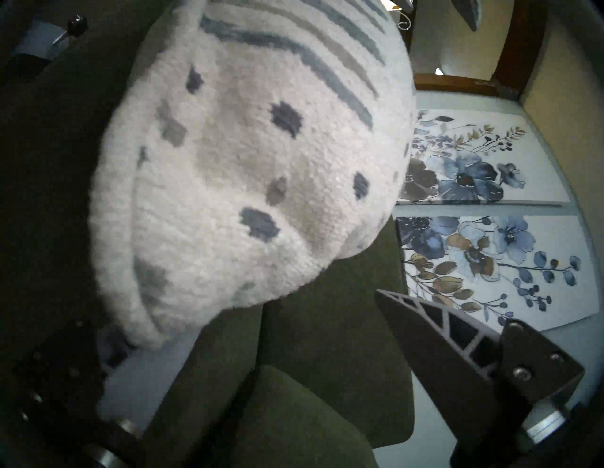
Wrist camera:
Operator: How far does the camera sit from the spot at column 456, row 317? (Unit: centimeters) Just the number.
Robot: 6.9
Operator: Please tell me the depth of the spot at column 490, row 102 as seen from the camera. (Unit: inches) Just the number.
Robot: 60.4
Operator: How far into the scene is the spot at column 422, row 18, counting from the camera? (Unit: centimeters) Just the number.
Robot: 299.0
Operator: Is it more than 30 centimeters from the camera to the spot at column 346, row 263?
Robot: yes
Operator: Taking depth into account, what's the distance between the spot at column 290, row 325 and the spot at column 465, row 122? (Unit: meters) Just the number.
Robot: 1.764
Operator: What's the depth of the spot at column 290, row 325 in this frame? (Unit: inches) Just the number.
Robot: 22.8
